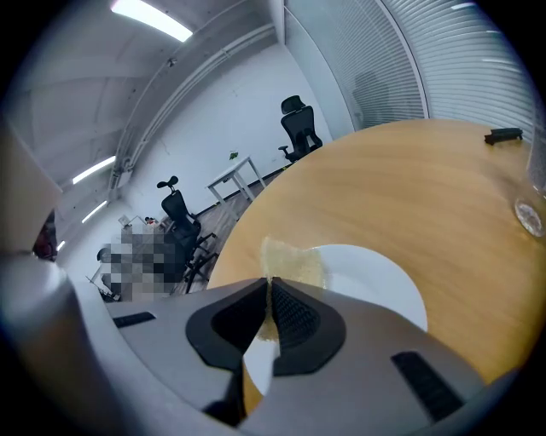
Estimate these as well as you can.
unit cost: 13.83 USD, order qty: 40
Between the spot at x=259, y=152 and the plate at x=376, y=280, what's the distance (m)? 3.09 meters.
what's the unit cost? The unit cost is 13.83 USD.
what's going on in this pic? A black-fingered gripper is reaching toward a pale, soft-looking item at a white plate on a wood-topped table, with office chairs and a small white table in the background.
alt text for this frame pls Wrist-camera view of a gripper over a white plate on a round wooden table in an office.
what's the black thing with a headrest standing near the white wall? It's an office chair.
